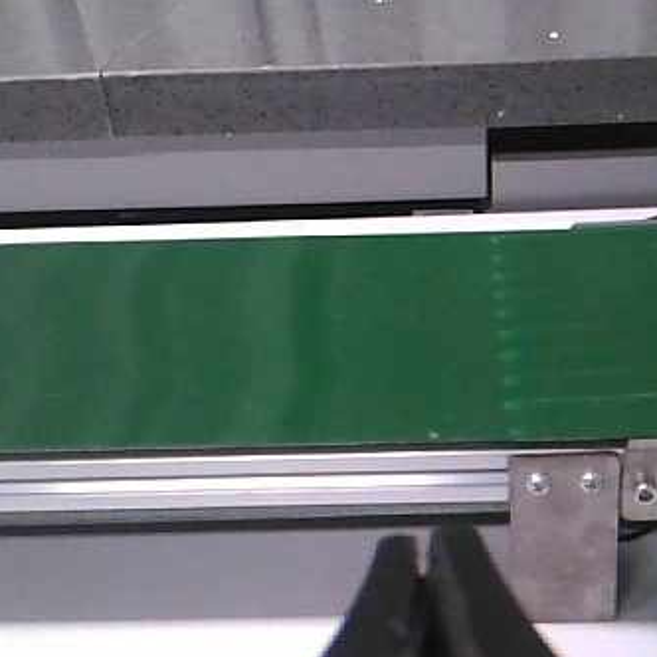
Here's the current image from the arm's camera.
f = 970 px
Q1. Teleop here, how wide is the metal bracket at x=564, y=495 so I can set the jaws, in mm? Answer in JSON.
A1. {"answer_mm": 32}

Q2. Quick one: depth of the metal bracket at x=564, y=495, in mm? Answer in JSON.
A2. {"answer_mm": 296}

